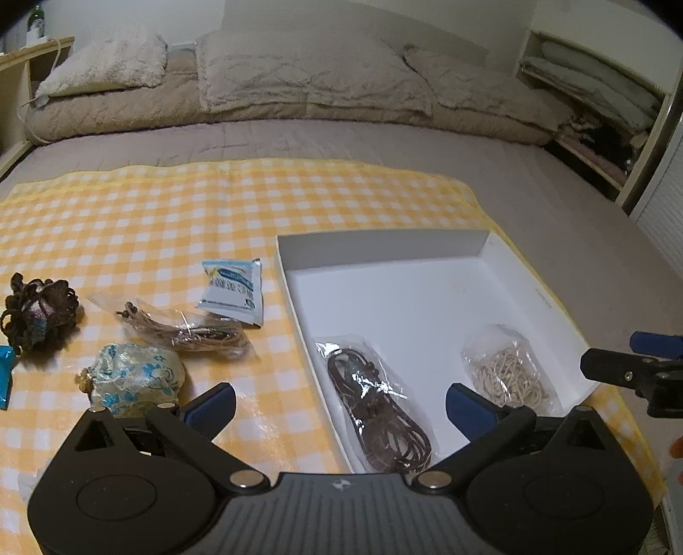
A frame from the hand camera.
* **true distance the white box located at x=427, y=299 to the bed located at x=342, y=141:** 491 millimetres
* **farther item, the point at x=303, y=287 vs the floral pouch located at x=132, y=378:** the point at x=303, y=287
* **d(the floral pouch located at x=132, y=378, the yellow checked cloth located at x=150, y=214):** 310 millimetres
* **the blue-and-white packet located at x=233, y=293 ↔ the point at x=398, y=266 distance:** 206 millimetres
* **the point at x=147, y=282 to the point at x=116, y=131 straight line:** 599 millimetres
